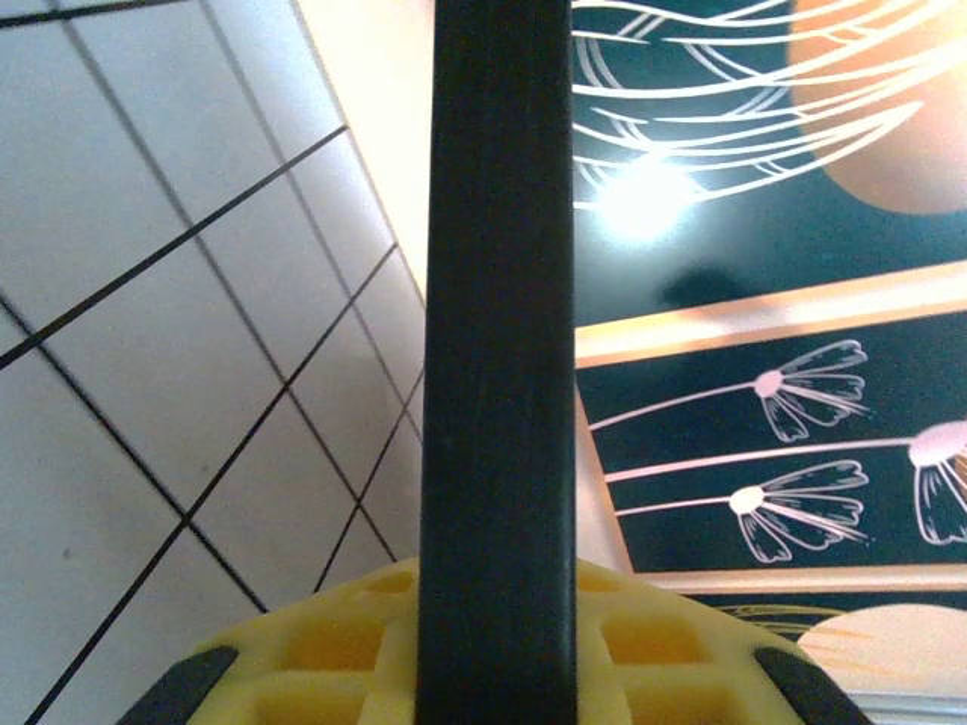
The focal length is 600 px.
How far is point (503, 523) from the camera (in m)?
0.060
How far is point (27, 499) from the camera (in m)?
0.210
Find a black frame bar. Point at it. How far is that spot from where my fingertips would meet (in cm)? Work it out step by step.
Where the fingertips would meet: pixel (489, 583), depth ≈ 9.4 cm
Black frame bar: pixel (494, 660), depth ≈ 5.9 cm
Forward = object depth - fingertip depth = 5.9 - 9.4 = -3.5 cm
Right of the fingertips ≈ 0.0 cm
Down from the fingertips ≈ -0.5 cm
Distance = √(forward² + right² + down²) = √((-3.5)² + 0.0² + (-0.5)²) = 3.5 cm
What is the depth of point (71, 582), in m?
0.220
